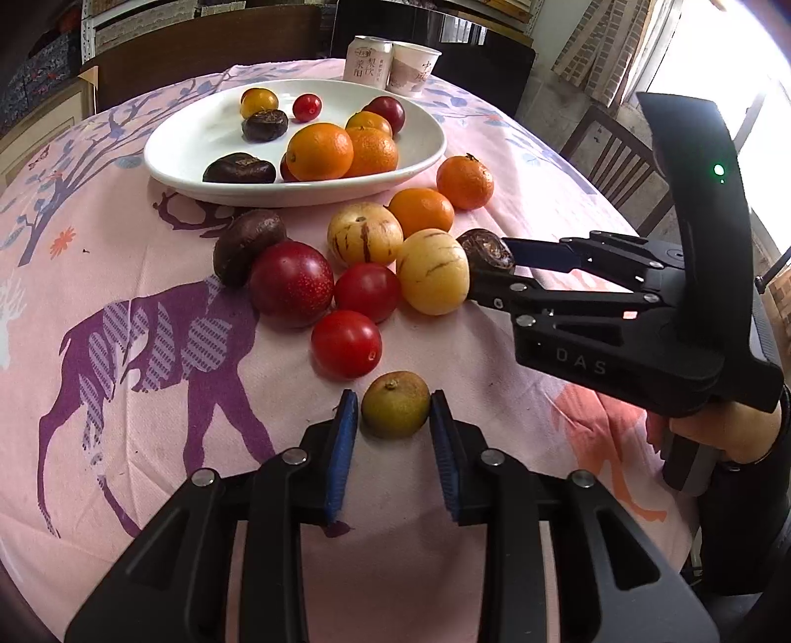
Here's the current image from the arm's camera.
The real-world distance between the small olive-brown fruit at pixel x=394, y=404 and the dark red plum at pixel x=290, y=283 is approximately 6 cm.
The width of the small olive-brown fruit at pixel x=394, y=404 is 3 cm.
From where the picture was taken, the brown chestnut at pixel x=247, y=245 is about 12 cm away.
